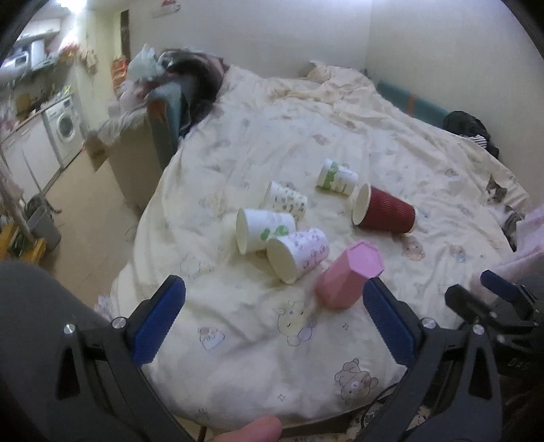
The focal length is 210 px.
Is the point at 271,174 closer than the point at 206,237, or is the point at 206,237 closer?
the point at 206,237

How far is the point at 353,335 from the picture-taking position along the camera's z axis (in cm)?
23.7

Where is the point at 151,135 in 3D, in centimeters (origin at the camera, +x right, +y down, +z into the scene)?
(-38.8, -26.5, 55.0)

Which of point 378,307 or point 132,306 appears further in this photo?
point 132,306

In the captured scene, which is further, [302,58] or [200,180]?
[302,58]

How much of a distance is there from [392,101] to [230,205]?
5.048 feet

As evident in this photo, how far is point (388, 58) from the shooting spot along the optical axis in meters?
1.14

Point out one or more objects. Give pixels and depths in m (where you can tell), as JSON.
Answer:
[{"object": "pink hexagonal cup", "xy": [346, 277], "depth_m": 0.220}, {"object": "green-print cup", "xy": [336, 177], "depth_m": 0.436}, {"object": "cream bedspread", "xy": [306, 153], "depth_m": 0.585}, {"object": "washing machine", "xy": [66, 127]}, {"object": "dark red ribbed cup", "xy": [384, 212], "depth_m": 0.357}]

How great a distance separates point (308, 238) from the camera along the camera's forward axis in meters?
0.28

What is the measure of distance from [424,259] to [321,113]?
82.2cm

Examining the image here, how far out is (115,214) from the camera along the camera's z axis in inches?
41.40

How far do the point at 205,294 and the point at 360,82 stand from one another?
156.2 cm

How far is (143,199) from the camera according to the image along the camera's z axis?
949 millimetres

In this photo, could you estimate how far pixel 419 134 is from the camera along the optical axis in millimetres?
752

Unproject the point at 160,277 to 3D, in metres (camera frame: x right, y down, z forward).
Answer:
(-0.156, 0.082, 0.252)

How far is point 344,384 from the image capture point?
0.617 ft

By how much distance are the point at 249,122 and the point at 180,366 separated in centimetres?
71.9

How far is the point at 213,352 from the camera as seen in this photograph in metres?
0.19
